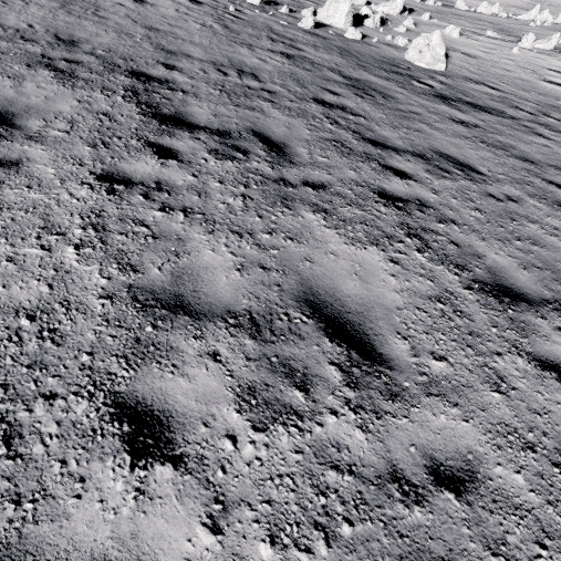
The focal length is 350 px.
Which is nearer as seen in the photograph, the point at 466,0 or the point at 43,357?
the point at 43,357

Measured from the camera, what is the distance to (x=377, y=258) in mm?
4497

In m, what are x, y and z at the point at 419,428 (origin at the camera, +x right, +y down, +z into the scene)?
(1.17, 1.23, 3.00)

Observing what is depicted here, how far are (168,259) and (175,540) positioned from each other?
7.95ft

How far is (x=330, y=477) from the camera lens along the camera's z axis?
261 centimetres

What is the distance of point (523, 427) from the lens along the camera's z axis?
3.20 meters

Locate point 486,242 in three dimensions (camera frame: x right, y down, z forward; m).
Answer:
(3.15, -0.58, 5.29)

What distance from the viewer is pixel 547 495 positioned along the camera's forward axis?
2827 mm

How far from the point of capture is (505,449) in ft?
9.92

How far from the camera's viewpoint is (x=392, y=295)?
406cm

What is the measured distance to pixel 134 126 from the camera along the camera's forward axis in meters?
5.66

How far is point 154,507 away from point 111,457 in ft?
1.42

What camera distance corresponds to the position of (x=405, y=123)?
851cm

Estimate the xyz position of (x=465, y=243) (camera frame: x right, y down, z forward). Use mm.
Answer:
(2749, -550, 5151)

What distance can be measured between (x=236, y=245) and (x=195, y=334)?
4.33ft

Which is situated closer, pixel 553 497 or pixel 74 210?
pixel 553 497

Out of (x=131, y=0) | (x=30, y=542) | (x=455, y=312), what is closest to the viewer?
(x=30, y=542)

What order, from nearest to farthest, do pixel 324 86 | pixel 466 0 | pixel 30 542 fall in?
1. pixel 30 542
2. pixel 324 86
3. pixel 466 0

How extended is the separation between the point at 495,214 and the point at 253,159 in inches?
169

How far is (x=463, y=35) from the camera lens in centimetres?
2138

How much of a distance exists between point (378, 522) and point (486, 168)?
747 cm

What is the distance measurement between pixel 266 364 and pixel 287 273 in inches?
46.5

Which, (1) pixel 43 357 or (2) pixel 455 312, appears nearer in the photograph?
(1) pixel 43 357
